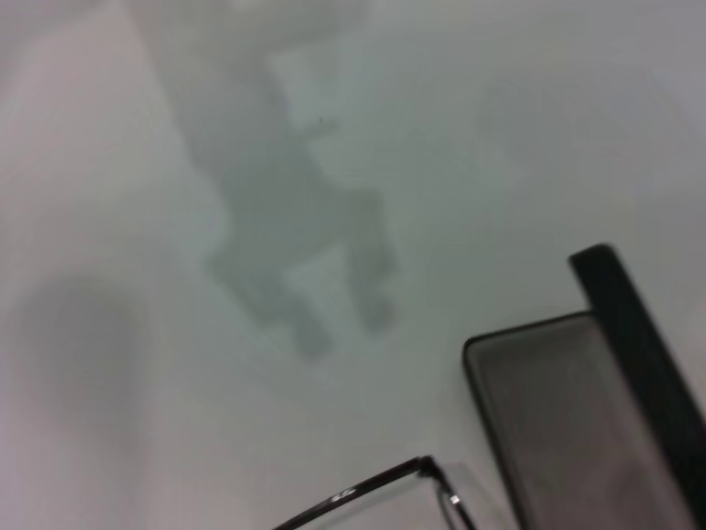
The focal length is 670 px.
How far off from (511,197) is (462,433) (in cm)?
12.4

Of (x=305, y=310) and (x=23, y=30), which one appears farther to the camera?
(x=23, y=30)

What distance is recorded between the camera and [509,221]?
0.33 meters

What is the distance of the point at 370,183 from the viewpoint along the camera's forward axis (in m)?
0.34

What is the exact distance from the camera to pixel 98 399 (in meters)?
0.29

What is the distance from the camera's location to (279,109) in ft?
1.21

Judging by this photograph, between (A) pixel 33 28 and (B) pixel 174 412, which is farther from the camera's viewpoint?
(A) pixel 33 28

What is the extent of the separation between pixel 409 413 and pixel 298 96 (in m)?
0.19

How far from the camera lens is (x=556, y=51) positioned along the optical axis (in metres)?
0.38

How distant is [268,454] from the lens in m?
0.28

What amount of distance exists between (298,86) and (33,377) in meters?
0.20

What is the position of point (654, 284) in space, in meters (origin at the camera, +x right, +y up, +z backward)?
(0.134, -0.008, -0.308)

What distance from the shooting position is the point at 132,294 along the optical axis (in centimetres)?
32.0

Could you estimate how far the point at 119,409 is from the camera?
29.2 centimetres

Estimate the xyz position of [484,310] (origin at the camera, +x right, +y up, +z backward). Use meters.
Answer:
(0.057, -0.020, -0.306)

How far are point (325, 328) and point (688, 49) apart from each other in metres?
0.26
